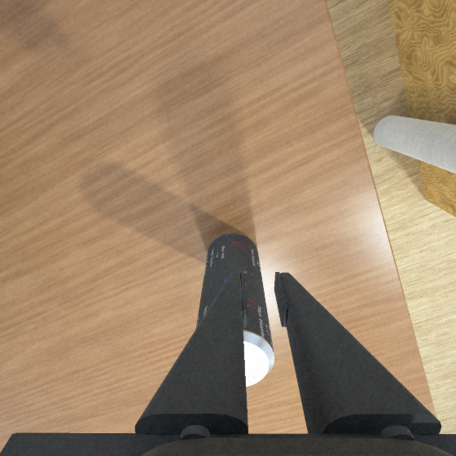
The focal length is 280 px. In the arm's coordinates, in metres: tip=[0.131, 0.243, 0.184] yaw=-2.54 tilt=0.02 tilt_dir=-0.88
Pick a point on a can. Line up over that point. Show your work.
Can: pixel (217, 270)
Where the gripper would land: (244, 172)
Error right in the image ~ -0.023 m
Error up in the image ~ -0.064 m
Image right, in the arm's axes = (cos(yaw), sin(yaw)) = (cos(-2.54), sin(-2.54)) = (-0.824, -0.566)
Image up, in the arm's axes = (-sin(yaw), cos(yaw)) = (0.566, -0.824)
Move = error right * image right + error up * image up = -0.023 * (-0.824, -0.566) + (-0.064) * (0.566, -0.824) = (-0.017, 0.066) m
Goal = tip + move = (0.131, 0.243) + (-0.017, 0.066) = (0.114, 0.309) m
Distance to move = sqrt((-0.017)**2 + 0.066**2) = 0.068 m
Lined up before the move (within 0.02 m)? 0.068 >= 0.02, so no
